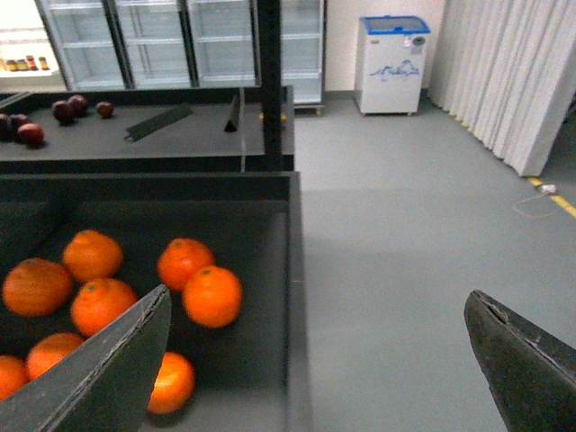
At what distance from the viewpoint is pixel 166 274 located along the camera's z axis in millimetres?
580

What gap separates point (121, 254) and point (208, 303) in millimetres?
267

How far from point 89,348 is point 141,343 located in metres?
0.011

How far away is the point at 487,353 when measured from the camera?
90 millimetres

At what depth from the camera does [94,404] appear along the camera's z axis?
0.067m

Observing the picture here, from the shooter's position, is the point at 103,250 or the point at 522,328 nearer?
the point at 522,328

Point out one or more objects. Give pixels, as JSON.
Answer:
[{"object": "small white freezer", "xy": [392, 63]}]

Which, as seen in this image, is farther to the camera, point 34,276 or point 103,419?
point 34,276

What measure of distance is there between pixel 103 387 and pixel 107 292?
0.495 metres

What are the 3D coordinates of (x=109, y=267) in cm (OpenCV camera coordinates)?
(-31.0, 8.2, 61.8)

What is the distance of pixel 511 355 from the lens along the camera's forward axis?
0.081 metres

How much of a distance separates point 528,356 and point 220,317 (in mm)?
474

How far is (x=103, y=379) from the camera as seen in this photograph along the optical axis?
2.70 inches

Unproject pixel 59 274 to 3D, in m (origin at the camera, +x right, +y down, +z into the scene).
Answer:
(-0.376, 0.088, 0.585)

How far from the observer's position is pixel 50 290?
1.841ft

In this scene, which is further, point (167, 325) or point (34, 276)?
point (34, 276)

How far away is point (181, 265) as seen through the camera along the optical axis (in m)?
0.571

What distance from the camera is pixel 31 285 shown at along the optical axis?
1.792ft
